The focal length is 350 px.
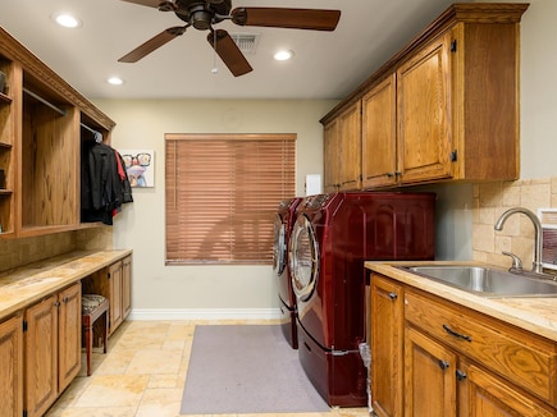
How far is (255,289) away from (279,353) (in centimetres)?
106

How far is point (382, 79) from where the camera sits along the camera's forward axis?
2767 millimetres

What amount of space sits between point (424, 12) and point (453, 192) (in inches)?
48.5

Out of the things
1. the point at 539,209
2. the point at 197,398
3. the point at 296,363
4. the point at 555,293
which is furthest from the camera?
the point at 296,363

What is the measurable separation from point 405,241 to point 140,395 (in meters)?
2.10

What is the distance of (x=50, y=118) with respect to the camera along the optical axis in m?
2.90

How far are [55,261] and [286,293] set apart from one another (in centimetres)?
210

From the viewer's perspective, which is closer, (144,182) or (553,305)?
(553,305)

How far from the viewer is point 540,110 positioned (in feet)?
6.30

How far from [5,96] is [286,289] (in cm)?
259

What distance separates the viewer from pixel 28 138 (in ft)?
9.44

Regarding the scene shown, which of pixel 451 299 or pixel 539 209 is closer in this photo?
pixel 451 299

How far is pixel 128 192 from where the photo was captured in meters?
3.63

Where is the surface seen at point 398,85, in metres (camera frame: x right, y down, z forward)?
(0.82, -0.85, 2.54)

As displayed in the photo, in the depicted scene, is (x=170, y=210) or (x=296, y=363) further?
(x=170, y=210)

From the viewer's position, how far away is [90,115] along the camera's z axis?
3.19 metres

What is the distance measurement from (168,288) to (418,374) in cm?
296

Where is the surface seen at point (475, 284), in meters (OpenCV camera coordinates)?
(1.13, 0.45, 2.12)

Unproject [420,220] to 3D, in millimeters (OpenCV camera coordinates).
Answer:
(958, 88, 2484)

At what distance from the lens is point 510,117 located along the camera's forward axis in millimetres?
2039

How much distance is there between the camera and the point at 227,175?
4.01m

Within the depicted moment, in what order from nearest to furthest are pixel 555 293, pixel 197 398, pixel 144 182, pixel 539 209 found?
1. pixel 555 293
2. pixel 539 209
3. pixel 197 398
4. pixel 144 182

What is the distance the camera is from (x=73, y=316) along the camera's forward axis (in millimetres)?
2229
